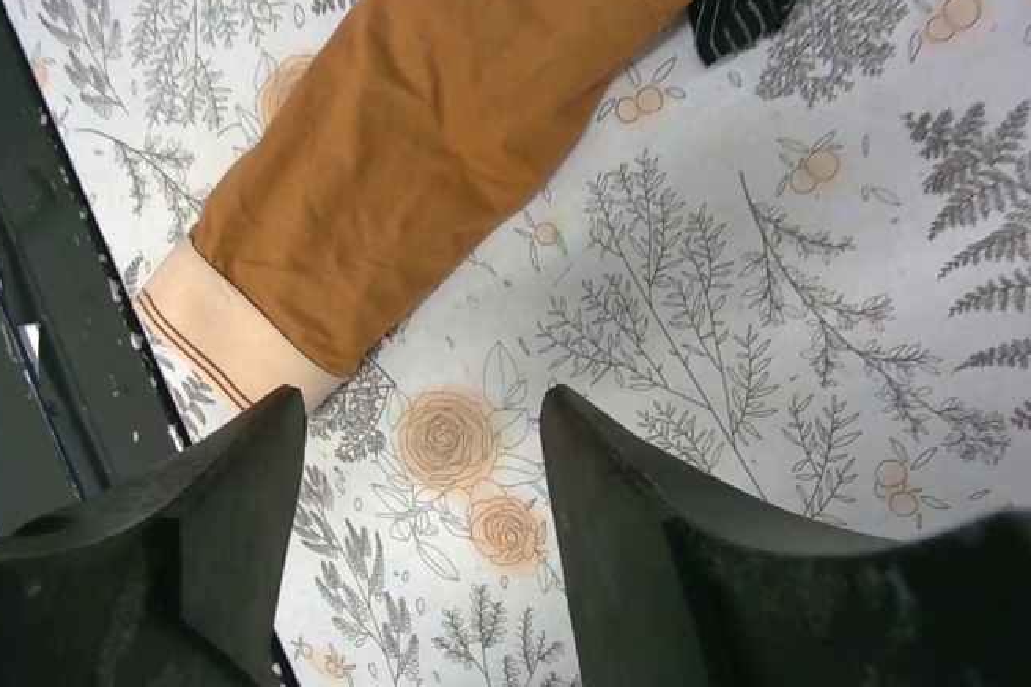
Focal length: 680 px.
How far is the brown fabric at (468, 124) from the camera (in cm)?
24.5
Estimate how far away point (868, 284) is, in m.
0.224
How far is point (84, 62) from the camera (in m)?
0.307
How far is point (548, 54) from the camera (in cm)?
21.9
